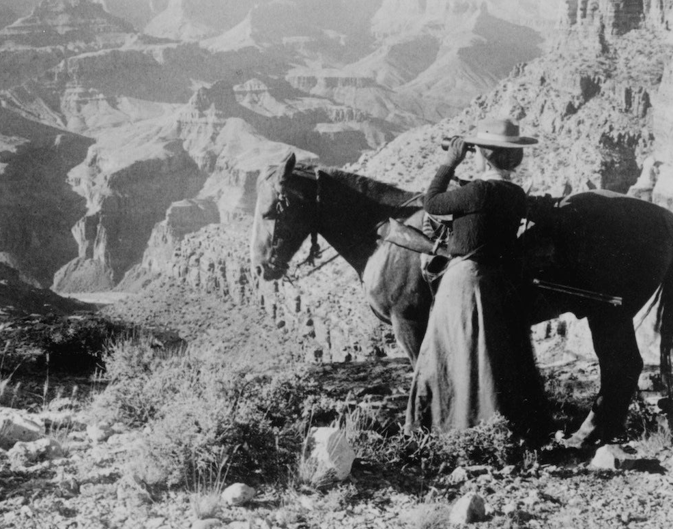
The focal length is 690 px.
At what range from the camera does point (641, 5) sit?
6044cm

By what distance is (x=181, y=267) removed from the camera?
2293 inches

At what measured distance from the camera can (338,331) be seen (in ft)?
116

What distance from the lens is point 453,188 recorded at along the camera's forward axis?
565 cm

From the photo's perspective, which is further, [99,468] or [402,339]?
[402,339]

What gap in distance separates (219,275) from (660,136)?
3287 centimetres

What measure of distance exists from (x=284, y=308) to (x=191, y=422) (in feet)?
125

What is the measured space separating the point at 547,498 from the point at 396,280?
212 centimetres

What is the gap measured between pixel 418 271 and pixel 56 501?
10.5 feet

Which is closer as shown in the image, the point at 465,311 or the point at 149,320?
the point at 465,311

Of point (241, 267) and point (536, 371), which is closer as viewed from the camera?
point (536, 371)

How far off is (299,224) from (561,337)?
10.9 meters

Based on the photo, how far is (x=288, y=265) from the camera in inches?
257

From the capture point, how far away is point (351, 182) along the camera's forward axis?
6.33m

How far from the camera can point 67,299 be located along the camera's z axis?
203 feet

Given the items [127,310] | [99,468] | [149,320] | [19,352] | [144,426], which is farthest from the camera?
[127,310]

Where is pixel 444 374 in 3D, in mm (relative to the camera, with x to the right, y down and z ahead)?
(823, 836, 5249)

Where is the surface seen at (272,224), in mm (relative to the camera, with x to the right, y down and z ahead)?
(-581, -361, 6286)

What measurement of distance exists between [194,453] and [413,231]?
2.50 metres

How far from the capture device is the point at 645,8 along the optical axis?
60.1 metres

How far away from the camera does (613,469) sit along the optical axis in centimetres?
509

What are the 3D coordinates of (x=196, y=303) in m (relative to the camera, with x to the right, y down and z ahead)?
(-10.30, 2.87, 50.96)

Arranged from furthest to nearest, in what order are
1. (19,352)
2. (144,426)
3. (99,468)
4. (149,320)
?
(149,320)
(19,352)
(144,426)
(99,468)
